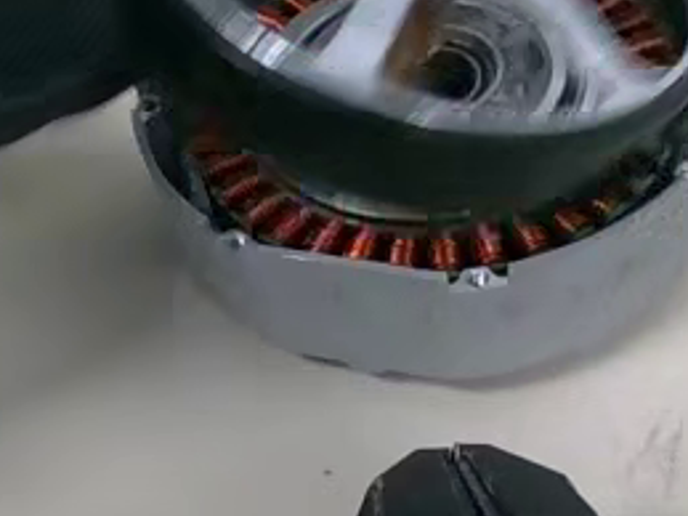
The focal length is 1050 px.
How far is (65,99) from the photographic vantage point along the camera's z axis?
0.428 feet

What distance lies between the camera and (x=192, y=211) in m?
0.153

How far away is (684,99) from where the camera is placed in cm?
14.1

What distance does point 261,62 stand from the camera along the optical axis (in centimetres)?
12.2

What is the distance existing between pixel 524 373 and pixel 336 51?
2.20 inches

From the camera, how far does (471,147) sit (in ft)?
0.413

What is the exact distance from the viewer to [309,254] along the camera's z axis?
141 millimetres

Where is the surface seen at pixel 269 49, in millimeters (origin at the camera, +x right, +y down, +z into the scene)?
(-9, -24, 123)

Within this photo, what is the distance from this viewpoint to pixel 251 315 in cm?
16.2

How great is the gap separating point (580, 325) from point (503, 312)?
0.014 m

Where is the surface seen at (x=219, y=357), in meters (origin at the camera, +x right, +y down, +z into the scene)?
(-0.020, 0.016, 0.169)

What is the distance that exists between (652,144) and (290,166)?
0.048 m

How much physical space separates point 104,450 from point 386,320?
0.167 ft

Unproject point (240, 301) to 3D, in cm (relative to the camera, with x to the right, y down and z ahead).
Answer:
(-1.6, 0.7, 15.9)

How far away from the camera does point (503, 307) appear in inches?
5.56

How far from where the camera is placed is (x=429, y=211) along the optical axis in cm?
13.8

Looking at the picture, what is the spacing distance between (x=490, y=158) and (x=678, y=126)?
0.033m
